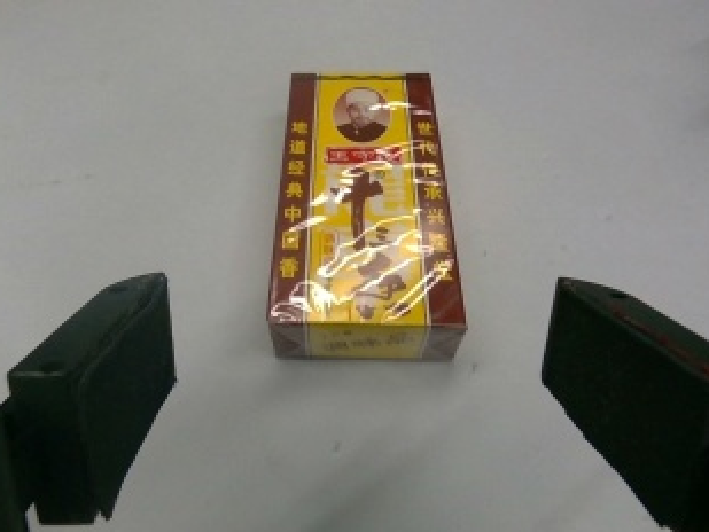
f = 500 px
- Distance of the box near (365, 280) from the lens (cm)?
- About 15 cm from the camera.
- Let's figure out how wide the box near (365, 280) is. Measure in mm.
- Something like 57 mm.
